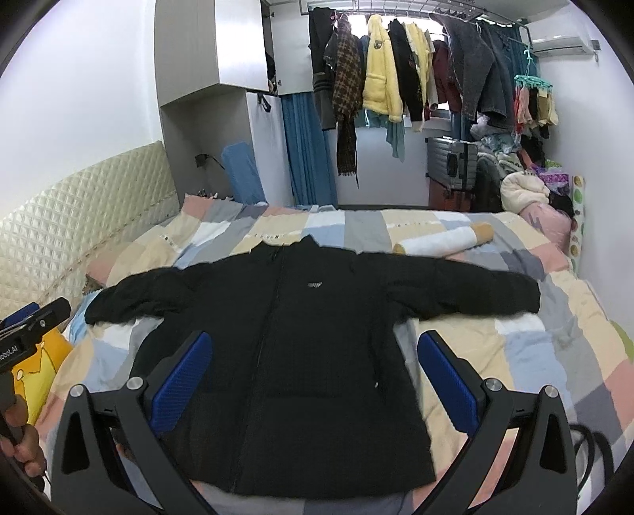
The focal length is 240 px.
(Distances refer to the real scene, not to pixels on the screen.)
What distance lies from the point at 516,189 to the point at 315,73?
1.669 m

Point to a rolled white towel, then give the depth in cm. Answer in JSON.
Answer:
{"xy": [444, 238], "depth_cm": 68.2}

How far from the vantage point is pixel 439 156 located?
1784mm

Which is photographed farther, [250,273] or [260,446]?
[250,273]

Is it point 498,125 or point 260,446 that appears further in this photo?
point 498,125

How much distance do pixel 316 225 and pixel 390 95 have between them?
859mm

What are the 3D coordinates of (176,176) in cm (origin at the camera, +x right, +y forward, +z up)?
(-88.8, 133.3, 55.1)

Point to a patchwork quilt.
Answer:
[515, 356]

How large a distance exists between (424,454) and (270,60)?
2508 mm

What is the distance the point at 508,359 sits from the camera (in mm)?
355

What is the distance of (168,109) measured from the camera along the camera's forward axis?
113.5 centimetres

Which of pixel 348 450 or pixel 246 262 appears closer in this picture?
pixel 348 450

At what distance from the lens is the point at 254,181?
4.912ft

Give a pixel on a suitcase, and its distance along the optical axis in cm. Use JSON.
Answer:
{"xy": [452, 162], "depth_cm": 158.0}

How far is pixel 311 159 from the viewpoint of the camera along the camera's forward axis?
7.231ft

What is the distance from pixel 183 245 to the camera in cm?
95.7

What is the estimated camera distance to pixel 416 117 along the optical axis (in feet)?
3.527

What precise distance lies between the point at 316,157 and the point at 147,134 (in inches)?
60.85

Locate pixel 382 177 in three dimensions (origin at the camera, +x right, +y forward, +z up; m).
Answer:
(0.706, 2.334, 0.861)

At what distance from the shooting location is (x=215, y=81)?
0.972 meters
